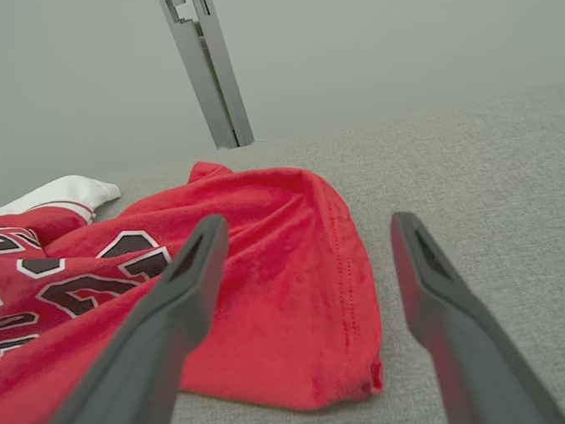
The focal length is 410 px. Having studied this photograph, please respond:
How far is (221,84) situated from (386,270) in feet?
1.850

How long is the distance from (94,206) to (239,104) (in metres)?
0.415

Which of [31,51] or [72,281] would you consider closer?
[72,281]

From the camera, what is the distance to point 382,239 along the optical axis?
26.7cm

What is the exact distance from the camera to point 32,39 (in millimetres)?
680

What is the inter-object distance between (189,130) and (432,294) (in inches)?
28.85

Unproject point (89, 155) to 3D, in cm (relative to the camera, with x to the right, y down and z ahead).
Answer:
(-37.9, -11.1, 80.7)

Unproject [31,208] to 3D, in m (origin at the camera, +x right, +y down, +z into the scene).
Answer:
(-0.215, -0.003, 0.354)

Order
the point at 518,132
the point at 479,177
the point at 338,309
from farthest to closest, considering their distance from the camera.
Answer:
the point at 518,132
the point at 479,177
the point at 338,309

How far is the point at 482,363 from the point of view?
70 mm

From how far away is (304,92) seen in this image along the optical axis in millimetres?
710

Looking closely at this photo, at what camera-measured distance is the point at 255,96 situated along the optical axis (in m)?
0.721

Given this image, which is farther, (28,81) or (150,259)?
(28,81)

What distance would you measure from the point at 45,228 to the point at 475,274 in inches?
12.12

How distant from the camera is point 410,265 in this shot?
0.090m

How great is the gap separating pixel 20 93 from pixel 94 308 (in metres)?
0.663

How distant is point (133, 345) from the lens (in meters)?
0.071

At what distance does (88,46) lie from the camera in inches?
26.91

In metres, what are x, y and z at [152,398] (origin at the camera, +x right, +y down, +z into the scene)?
(-0.020, 0.029, 0.066)

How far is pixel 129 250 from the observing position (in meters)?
0.268

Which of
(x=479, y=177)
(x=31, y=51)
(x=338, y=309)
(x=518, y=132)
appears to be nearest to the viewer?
(x=338, y=309)

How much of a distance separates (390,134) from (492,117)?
96 mm

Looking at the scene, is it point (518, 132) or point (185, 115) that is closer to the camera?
point (518, 132)
